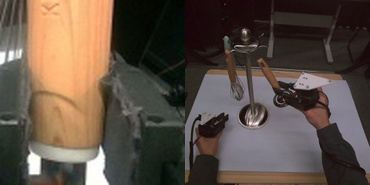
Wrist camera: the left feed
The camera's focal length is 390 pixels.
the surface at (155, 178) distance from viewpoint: 82 millimeters
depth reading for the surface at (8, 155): 76 millimeters
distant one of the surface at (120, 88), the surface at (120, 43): the surface at (120, 43)
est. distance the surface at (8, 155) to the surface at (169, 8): 1666 millimeters
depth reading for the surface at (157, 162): 81 millimeters
